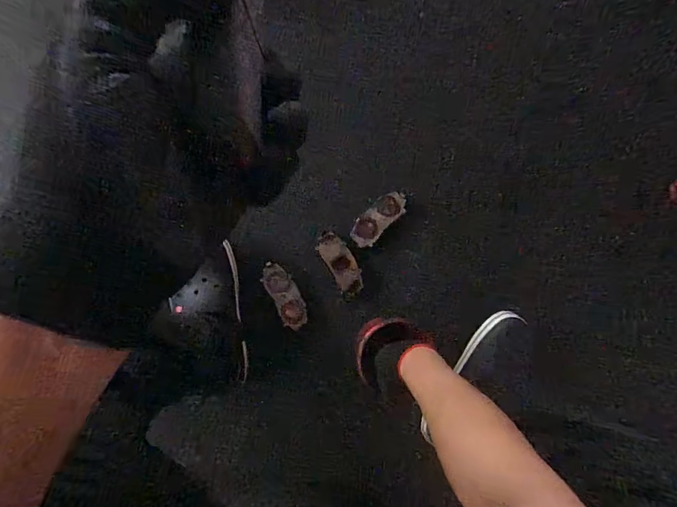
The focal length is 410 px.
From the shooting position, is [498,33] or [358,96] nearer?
[498,33]

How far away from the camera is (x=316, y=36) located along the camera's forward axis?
2.270 feet

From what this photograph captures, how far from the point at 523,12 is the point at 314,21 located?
0.328 m

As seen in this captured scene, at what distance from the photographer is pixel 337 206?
779 millimetres

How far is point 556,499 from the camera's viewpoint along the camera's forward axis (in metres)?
0.312

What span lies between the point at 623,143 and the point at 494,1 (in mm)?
290

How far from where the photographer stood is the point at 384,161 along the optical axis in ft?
2.533

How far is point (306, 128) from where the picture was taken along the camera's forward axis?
2.443 feet

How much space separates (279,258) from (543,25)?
22.25 inches

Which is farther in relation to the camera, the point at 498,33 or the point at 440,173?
the point at 440,173

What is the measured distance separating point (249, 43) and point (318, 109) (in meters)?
0.155

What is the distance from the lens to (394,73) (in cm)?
71.9

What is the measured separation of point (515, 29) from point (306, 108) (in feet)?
1.177

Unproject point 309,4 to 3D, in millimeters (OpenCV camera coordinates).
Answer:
(-48, -413, 671)

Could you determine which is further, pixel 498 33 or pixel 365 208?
pixel 365 208

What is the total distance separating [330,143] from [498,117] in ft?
0.983

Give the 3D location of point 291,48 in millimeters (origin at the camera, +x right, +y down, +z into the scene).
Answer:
(-80, -349, 690)

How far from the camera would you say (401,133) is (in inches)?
29.86

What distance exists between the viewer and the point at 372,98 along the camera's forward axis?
73.8 cm

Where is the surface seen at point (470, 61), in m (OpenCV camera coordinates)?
(0.223, -0.323, 0.683)

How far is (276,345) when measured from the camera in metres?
0.747
